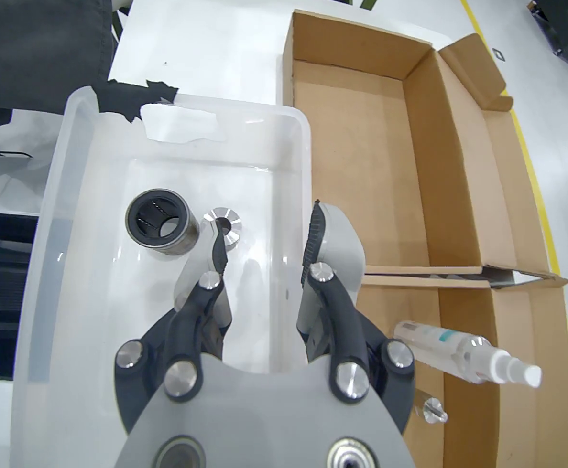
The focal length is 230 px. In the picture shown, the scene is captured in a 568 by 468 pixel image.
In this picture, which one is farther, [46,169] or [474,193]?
[46,169]

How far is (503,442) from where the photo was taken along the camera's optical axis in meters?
0.222

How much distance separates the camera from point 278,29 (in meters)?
0.336

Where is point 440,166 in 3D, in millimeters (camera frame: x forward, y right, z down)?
(301, 211, -91)

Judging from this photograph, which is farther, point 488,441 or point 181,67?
point 181,67

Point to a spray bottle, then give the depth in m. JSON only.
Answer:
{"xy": [456, 351], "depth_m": 0.199}

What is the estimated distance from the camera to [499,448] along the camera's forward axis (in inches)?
8.60

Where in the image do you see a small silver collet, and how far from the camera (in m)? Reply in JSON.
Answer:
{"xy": [228, 224], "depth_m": 0.221}

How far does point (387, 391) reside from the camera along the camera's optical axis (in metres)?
0.064

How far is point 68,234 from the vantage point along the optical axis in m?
0.168

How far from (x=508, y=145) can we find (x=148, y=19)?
651 millimetres

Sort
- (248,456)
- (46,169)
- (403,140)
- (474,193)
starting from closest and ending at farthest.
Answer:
(248,456) → (474,193) → (403,140) → (46,169)

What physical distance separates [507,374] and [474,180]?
22.1 centimetres

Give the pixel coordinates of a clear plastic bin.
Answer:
(66, 184)

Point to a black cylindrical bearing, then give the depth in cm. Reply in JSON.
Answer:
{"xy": [159, 224], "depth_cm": 23.2}

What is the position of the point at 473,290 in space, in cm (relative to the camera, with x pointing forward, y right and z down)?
(26.4, 22.1, 6.6)

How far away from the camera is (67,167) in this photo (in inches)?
6.38

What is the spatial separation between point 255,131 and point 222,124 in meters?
0.032

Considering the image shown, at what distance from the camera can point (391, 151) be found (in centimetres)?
33.3

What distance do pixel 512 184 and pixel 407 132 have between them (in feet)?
0.769

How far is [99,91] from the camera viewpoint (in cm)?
16.6
